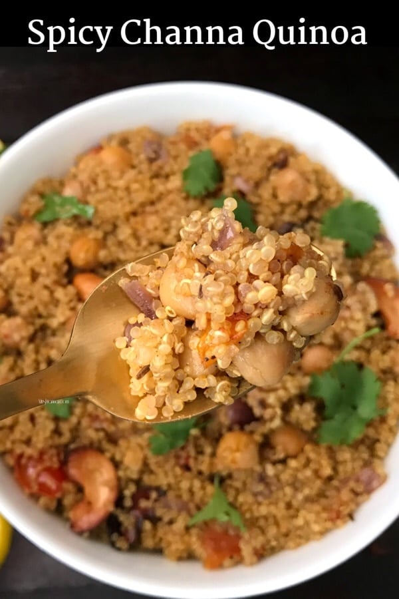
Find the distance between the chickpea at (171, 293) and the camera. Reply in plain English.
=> Close to 22.0 cm.
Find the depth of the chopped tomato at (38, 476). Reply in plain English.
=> The camera is 26.9 cm from the chopped tomato at (38, 476).
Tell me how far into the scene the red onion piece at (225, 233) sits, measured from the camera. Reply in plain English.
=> I'd say 21.9 cm.
